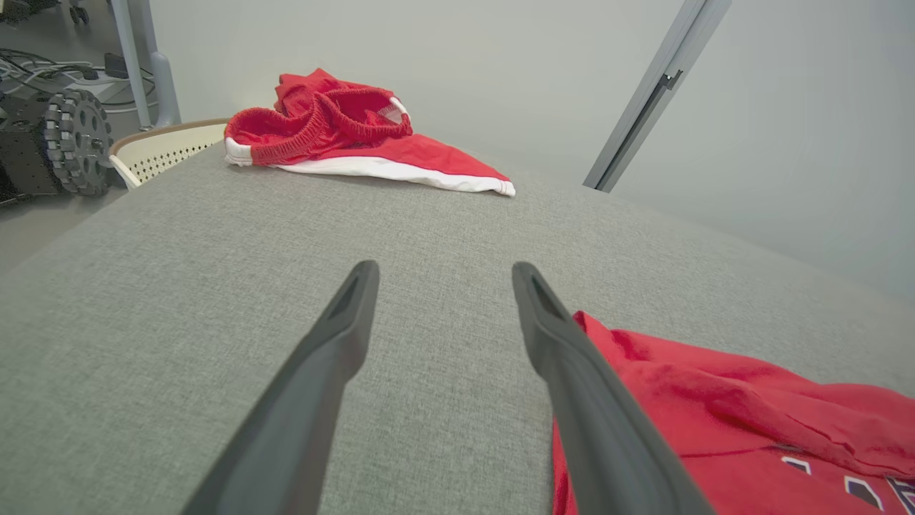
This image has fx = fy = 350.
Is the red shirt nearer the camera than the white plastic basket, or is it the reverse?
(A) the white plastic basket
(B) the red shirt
(B) the red shirt
